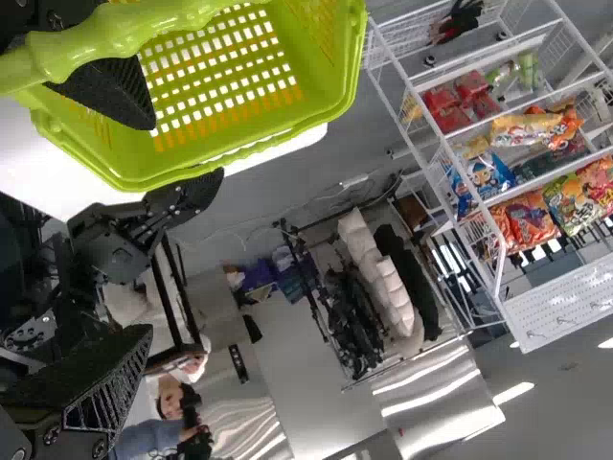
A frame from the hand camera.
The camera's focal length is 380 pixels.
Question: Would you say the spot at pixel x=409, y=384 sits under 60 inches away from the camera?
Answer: no

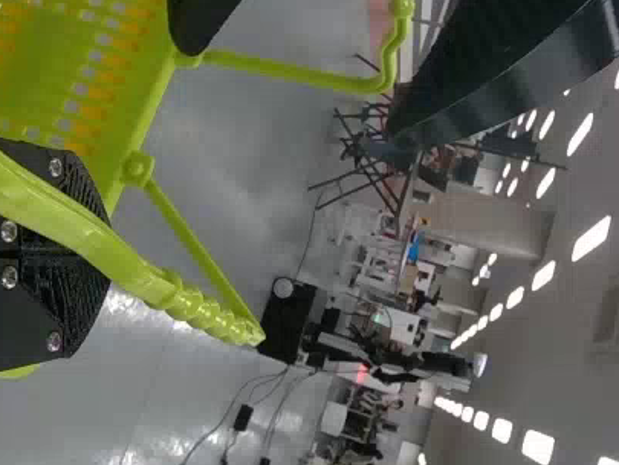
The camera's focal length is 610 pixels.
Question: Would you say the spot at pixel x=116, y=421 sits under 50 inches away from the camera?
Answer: no

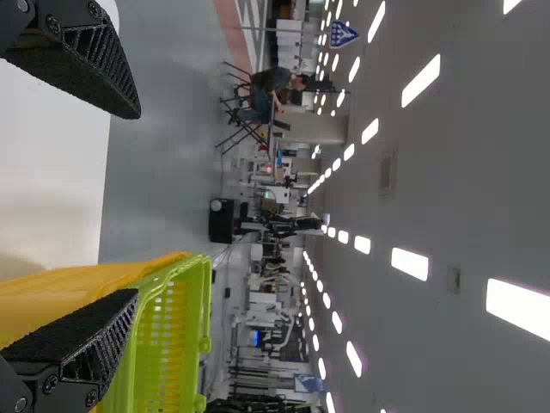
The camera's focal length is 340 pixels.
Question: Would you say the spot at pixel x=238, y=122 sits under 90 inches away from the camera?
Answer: no

